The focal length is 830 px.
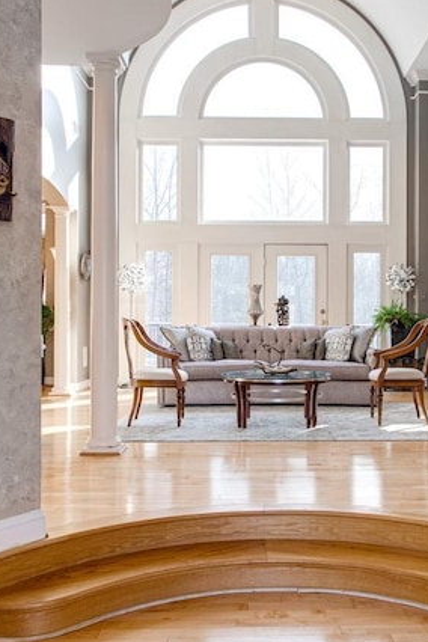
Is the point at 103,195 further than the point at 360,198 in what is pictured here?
No

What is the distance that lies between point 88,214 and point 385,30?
4.83m

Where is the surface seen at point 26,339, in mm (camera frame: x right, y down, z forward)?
(-830, 87, 3836)

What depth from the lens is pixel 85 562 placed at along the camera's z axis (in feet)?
13.0

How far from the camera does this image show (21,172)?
379 centimetres

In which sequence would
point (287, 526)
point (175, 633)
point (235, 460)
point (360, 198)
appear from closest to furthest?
point (175, 633) < point (287, 526) < point (235, 460) < point (360, 198)

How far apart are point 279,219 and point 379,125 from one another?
1949 mm

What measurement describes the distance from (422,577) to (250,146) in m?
9.17

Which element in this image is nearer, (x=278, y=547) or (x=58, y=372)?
(x=278, y=547)

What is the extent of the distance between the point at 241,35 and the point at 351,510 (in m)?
9.44

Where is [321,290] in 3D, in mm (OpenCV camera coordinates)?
(1565, -440, 11906)

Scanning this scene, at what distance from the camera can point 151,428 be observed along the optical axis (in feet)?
24.6

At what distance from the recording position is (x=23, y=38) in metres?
3.81

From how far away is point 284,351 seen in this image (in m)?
10.3

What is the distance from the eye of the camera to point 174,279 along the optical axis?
39.3 feet

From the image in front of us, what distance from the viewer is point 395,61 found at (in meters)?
11.8

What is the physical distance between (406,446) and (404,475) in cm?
115

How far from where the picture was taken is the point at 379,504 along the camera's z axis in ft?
14.3

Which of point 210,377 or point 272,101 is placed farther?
point 272,101

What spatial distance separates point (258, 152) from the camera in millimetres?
12112

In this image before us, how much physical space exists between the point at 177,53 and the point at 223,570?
9.55 m

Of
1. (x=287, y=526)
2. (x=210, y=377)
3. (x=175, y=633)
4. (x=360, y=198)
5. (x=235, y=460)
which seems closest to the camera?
(x=175, y=633)

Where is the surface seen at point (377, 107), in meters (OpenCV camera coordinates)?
(2.37, -3.07, 11.90)
